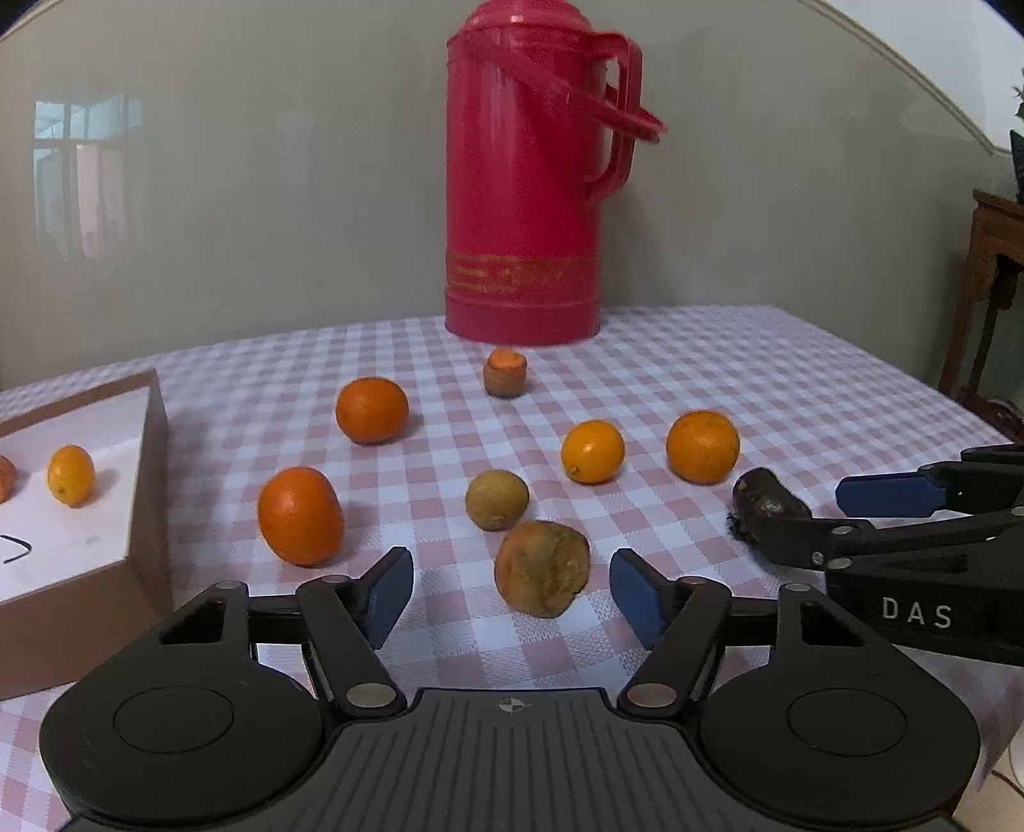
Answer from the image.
| the small brownish fruit at (496, 495) width estimate | 26 mm |
| the mottled brown-orange fruit at (542, 564)–the small brownish fruit at (496, 495) distance | 46 mm |
| viewer distance to the small brownish fruit at (496, 495) | 195 mm |
